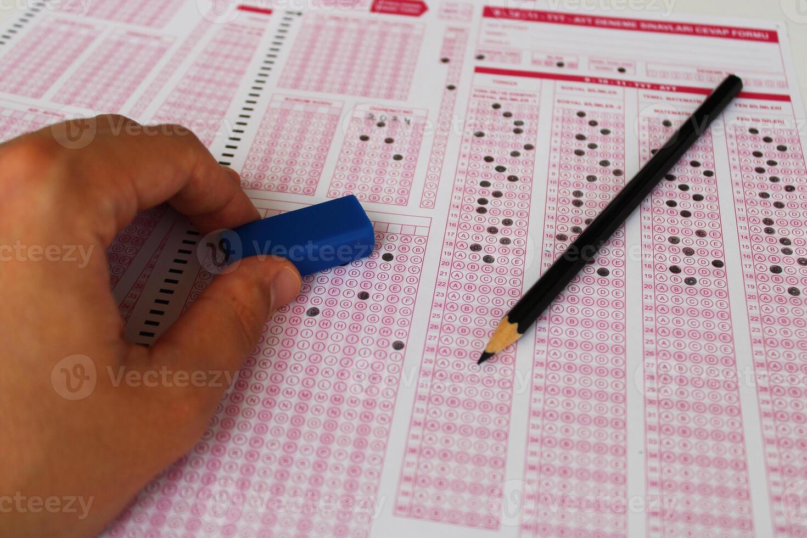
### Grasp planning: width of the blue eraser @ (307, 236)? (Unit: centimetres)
Roughly 2 cm.

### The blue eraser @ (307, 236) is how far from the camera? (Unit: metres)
Looks like 0.30 m.

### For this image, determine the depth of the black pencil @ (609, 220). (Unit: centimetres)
I'd say 32 cm.

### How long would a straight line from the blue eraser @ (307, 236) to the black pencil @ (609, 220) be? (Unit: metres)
approx 0.11 m

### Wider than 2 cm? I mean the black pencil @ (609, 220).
no

